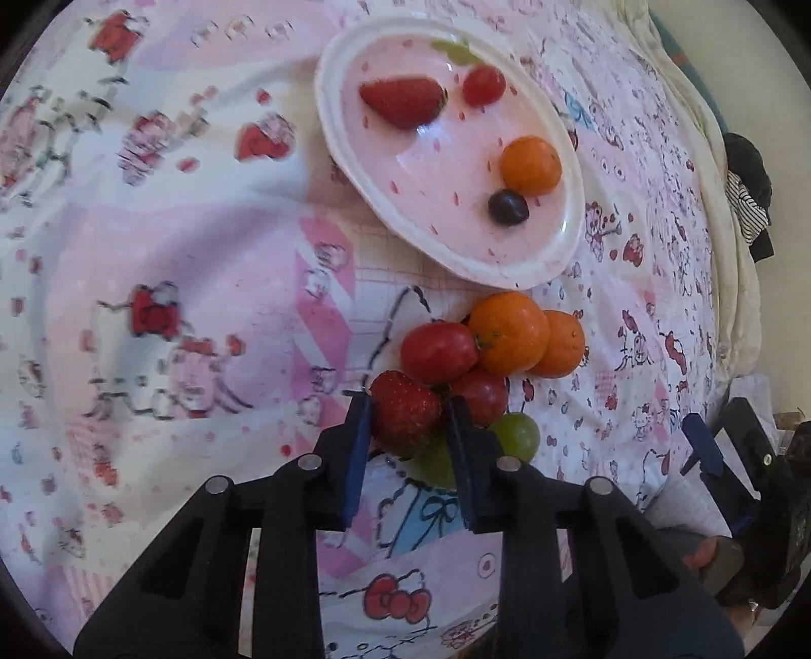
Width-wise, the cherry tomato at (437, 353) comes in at 0.035 meters.
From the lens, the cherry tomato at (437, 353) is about 0.136 meters away.
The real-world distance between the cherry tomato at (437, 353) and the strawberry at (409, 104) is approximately 0.128 meters.
